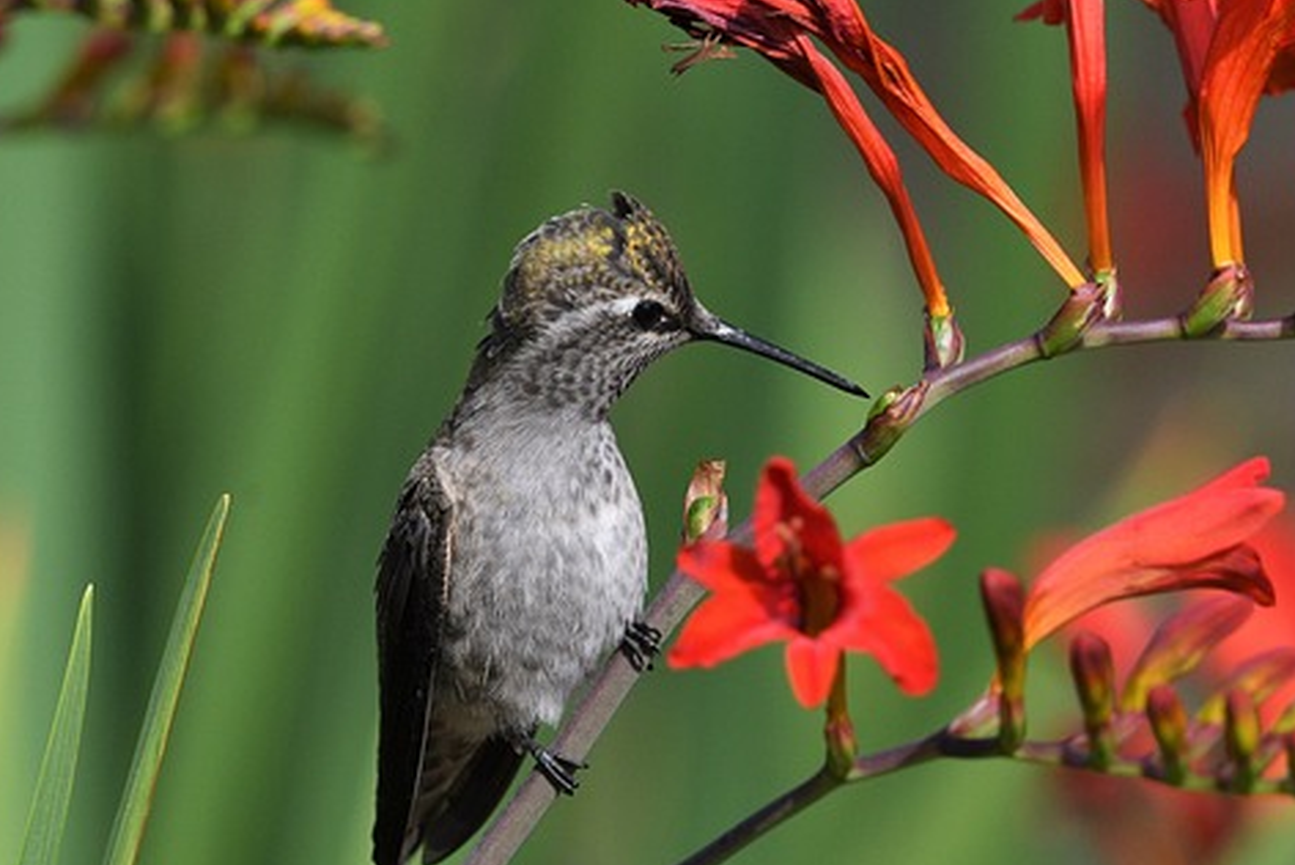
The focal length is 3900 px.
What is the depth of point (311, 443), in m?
0.794
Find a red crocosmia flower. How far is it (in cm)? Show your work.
Position in the image: (810, 591)
Opposite edges: (681, 569), (928, 627)
Size in pixels = √((928 − 681)² + (627 − 569)²) = 254 px
Actual size ≈ 2.7 cm
Depth = focal length × actual size / size in pixels = 3900 × 2.7 / 254 = 41.5 cm
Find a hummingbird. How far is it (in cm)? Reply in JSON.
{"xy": [528, 528], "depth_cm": 55.1}
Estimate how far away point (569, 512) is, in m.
0.548
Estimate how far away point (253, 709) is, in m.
0.792
